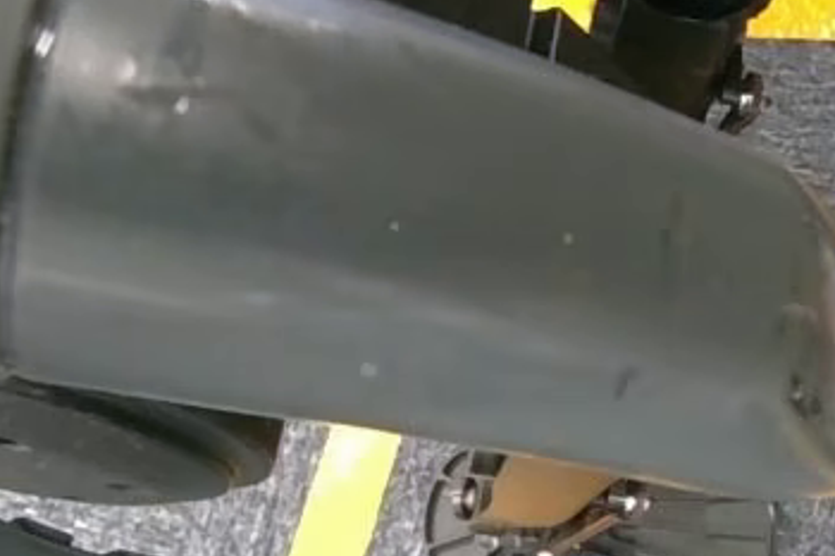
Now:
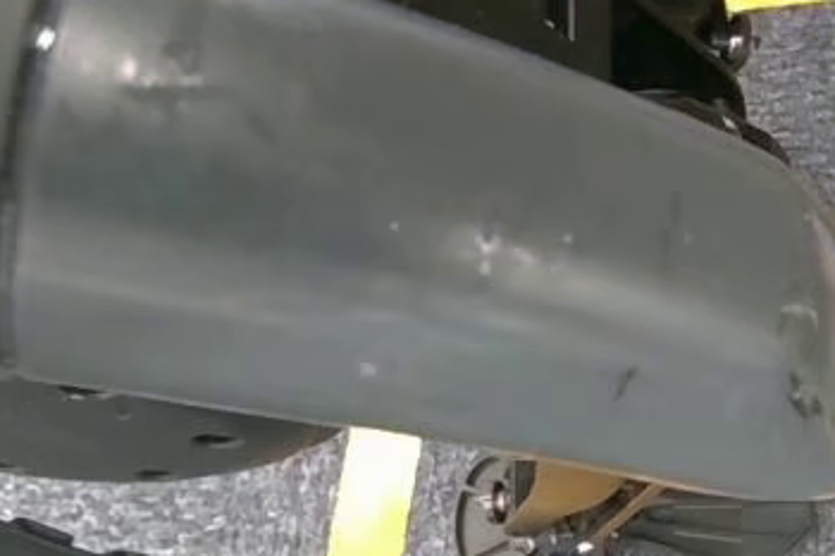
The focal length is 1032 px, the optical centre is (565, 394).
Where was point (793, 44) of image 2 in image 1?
[828, 80]
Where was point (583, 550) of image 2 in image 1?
out of view
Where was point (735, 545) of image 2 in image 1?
out of view
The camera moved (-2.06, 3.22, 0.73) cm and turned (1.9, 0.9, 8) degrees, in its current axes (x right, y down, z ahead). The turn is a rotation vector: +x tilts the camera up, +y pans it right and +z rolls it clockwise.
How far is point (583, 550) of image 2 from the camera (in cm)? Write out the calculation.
In image 1: out of view, so can't triangulate
Depth by eye ≈ 69.6 cm
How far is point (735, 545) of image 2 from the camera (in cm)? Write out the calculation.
In image 1: out of view, so can't triangulate
Depth by eye ≈ 69.5 cm
